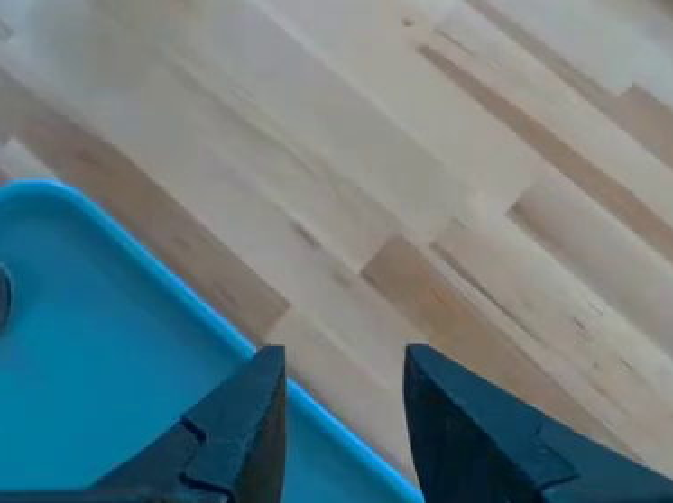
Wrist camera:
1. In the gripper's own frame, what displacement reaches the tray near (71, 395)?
Left by 6.7 in; down by 6.8 in; forward by 10.1 in
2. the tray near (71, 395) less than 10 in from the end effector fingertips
No
